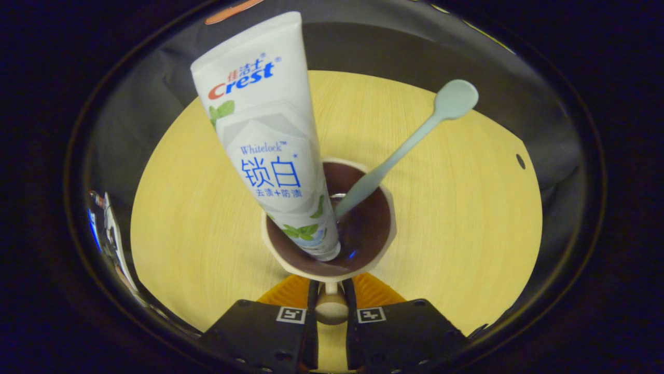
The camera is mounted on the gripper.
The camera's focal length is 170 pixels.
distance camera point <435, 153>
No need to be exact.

Roughly 20 cm.

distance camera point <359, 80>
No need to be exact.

Roughly 24 cm.

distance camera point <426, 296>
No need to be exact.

Roughly 16 cm.

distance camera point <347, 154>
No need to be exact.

Roughly 20 cm.

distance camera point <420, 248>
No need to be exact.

Roughly 17 cm.

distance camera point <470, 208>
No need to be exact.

Roughly 18 cm.

